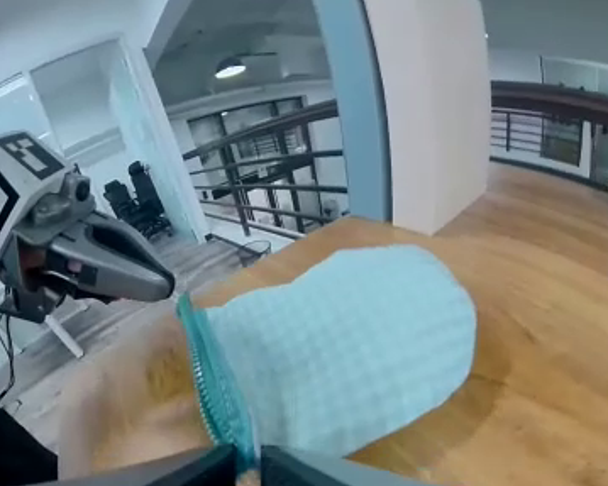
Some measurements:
larger camera distance point column 317, row 88 or point column 234, row 227 = point column 317, row 88
point column 134, row 163 rearward offset from point column 158, row 109 = 103 cm
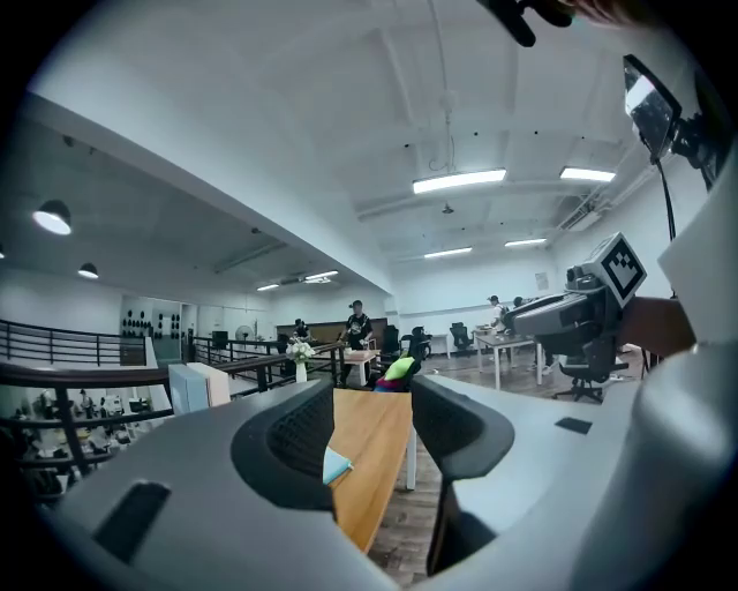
larger camera distance point column 420, row 254 or point column 345, row 256 = point column 420, row 254
point column 519, row 354 rearward offset from point column 384, row 358 = 71 cm
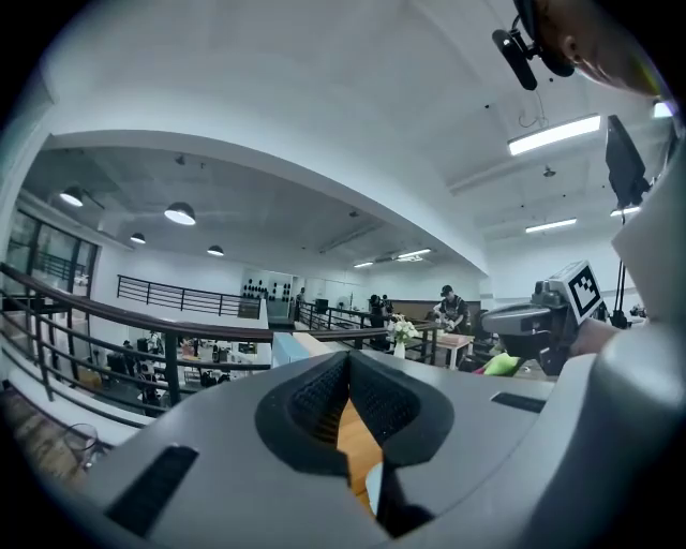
larger camera distance point column 232, row 265 or point column 427, row 173 = point column 232, row 265
point column 276, row 181 rearward offset from point column 466, row 183 = 65 cm
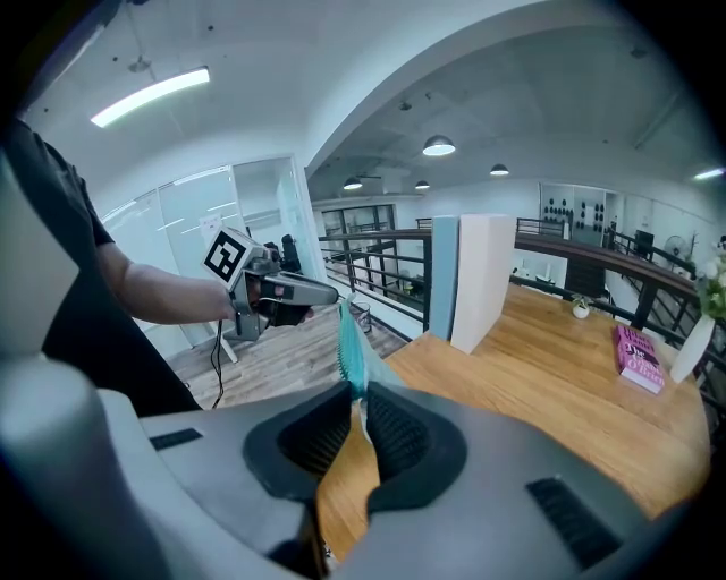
larger camera distance point column 273, row 348 or point column 355, row 284 = point column 355, row 284
point column 470, row 211 rearward offset from point column 399, row 306 = 298 cm
